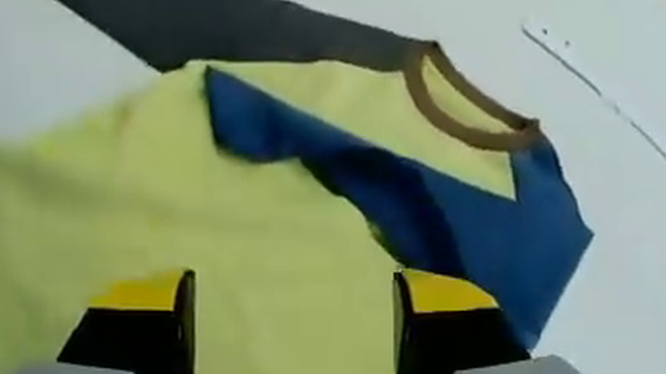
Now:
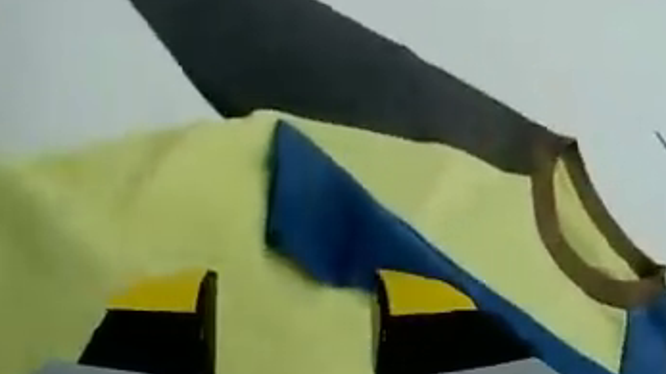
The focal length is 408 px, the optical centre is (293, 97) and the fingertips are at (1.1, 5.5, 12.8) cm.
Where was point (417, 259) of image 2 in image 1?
[326, 134]
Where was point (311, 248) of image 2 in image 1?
[248, 140]
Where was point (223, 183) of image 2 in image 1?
[177, 117]
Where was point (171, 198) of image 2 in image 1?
[144, 137]
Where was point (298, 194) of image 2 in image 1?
[232, 112]
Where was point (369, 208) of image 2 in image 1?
[284, 109]
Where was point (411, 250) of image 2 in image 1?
[320, 129]
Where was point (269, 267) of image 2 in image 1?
[222, 159]
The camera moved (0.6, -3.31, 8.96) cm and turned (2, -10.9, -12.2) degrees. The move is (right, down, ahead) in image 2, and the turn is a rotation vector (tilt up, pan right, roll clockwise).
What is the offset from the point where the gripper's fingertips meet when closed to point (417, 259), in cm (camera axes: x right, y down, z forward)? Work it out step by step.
In image 1: (326, 134)
Lens distortion: too large to triangulate
Depth ~ 17.8 cm
Right of the camera ~ 6.0 cm
Down from the camera ~ 7.8 cm
From the fingertips = (right, down, depth) - fingertips = (6.0, 7.8, 17.8) - (1.1, 5.5, 12.8) = (4.9, 2.3, 5.0) cm
Between the fingers? no
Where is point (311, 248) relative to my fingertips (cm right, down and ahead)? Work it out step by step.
In image 1: (248, 140)
Lens distortion: small
Without the rotation = (248, 140) rotated by (-2, 10.9, 12.2) degrees = (316, 152)
Parallax in y = 152 - 248 = -96 px
Pixels from centre = 152 - 97 = 55 px
Depth = (focal length * move down - pixels from centre * move ahead) / parallax = (408 * (-3.31) - 55 * 8.96) / (-96) = (-1350.48 - 492.8) / (-96) = -1843.28 / (-96) = 19.2 cm
Right of the camera ~ 0.9 cm
Down from the camera ~ 7.5 cm
From the fingertips = (right, down, depth) - fingertips = (0.9, 7.5, 19.2) - (1.1, 5.5, 12.8) = (-0.2, 2.0, 6.4) cm
Between the fingers? no
